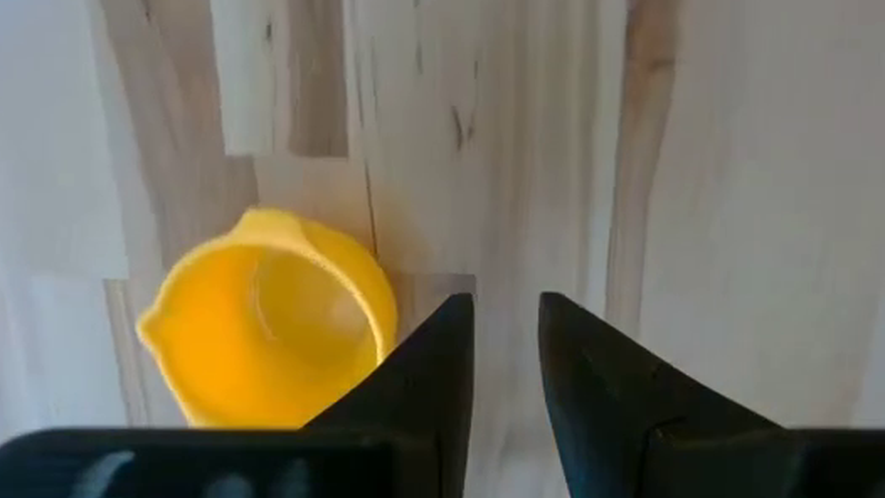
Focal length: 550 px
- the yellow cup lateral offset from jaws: left 0.08m
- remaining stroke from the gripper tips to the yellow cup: 0.08m
